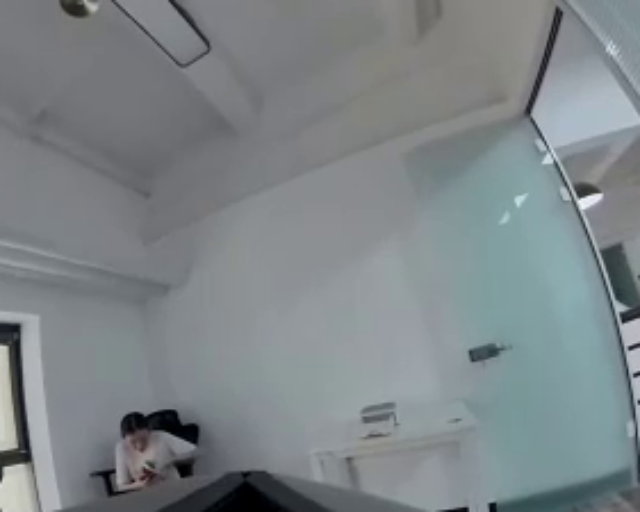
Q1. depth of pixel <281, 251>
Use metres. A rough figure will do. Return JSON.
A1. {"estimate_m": 2.45}

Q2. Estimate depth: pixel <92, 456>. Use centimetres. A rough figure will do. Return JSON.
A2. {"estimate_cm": 167}

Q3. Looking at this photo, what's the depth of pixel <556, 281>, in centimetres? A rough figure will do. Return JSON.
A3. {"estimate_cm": 189}

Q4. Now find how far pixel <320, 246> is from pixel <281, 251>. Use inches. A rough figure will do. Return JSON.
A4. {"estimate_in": 11}

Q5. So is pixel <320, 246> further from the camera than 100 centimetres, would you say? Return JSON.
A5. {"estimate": true}

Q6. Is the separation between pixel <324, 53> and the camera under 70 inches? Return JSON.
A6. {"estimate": false}

